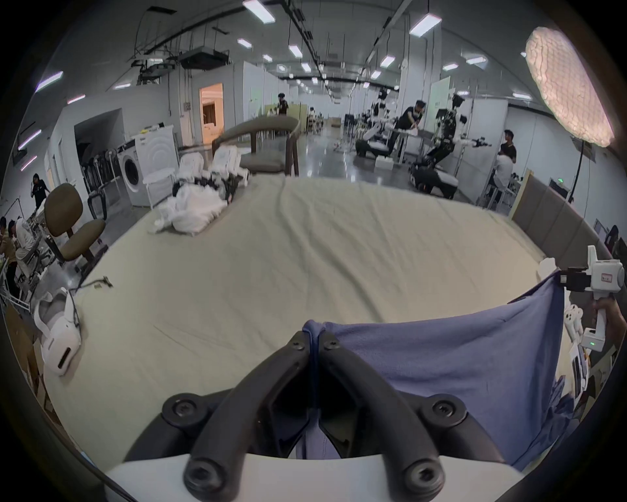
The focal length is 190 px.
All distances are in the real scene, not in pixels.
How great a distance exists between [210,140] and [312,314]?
7.77 m

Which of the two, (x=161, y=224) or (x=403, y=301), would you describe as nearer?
(x=403, y=301)

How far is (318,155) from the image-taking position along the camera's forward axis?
11.326 ft

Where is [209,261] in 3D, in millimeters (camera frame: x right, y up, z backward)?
(-238, -22, -381)

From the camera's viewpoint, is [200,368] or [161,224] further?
[161,224]

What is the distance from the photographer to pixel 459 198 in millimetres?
2281

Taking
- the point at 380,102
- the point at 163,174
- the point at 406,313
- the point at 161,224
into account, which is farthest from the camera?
the point at 380,102

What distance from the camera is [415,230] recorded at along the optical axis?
1.710ft

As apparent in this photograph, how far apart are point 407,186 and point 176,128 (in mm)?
7347

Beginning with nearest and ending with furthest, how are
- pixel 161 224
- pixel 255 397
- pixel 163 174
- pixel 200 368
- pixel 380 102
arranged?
1. pixel 255 397
2. pixel 200 368
3. pixel 161 224
4. pixel 163 174
5. pixel 380 102

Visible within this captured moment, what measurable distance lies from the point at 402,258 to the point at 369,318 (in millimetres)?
198

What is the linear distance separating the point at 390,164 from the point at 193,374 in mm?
3520

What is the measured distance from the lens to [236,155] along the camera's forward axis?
2.064 feet

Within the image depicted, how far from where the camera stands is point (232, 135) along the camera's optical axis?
1155mm

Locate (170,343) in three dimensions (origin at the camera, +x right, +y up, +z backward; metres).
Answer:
(-0.242, -0.156, -0.225)

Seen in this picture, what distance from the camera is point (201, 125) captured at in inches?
193.50

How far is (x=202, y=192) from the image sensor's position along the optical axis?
20.41 inches

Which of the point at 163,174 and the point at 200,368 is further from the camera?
the point at 163,174

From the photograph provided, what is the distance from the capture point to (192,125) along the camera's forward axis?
4.82m

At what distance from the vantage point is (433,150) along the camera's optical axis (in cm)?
197.8

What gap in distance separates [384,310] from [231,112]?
24.214 feet

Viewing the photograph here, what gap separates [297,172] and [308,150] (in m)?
2.88

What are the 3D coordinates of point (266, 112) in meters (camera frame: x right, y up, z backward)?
(-1.703, 5.028, -5.344)
